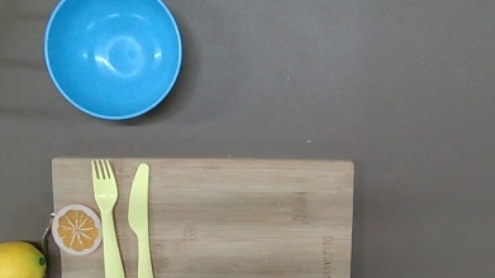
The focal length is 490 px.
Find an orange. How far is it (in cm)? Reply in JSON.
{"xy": [75, 224], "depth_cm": 53.9}
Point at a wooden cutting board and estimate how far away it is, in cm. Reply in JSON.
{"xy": [252, 235], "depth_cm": 54.4}
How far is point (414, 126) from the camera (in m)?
0.540
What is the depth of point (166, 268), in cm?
54.9
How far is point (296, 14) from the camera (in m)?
0.524
